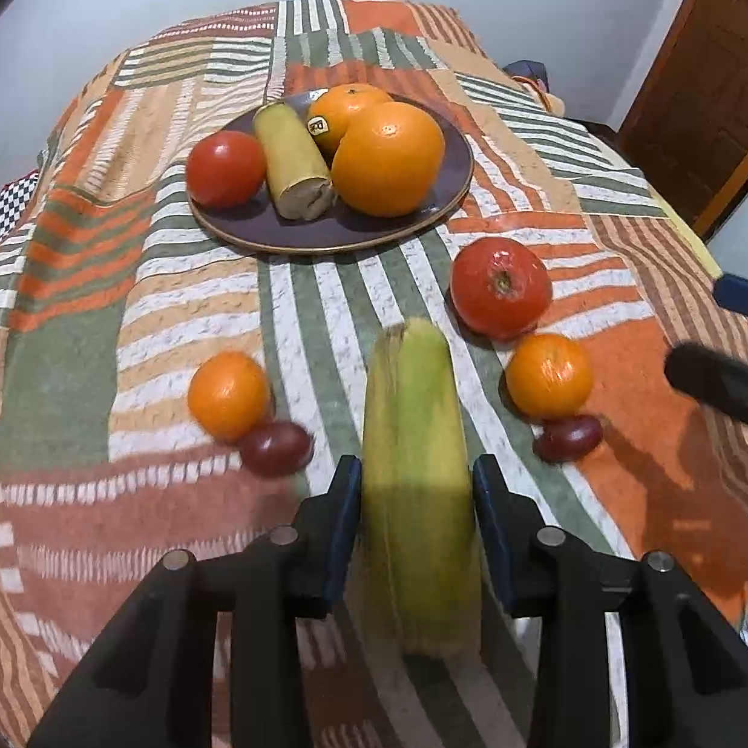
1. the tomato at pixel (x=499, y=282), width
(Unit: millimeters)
~45 mm
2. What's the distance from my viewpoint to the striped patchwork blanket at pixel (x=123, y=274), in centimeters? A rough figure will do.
~16 cm
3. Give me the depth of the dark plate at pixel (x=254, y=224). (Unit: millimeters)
~184 mm
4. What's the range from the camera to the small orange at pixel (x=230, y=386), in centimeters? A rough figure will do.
~12 cm
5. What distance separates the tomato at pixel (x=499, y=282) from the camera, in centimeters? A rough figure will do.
~15 cm
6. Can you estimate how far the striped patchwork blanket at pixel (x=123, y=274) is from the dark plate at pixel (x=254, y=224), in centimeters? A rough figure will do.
~9 cm
